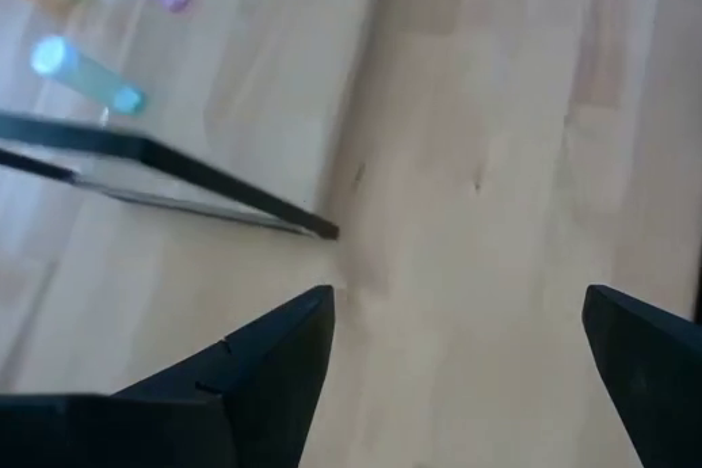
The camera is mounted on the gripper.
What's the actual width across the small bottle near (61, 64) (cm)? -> From the image, the width of the small bottle near (61, 64) is estimated at 2.2 cm.
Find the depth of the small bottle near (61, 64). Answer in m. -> From where the picture was taken, the small bottle near (61, 64) is about 0.264 m away.
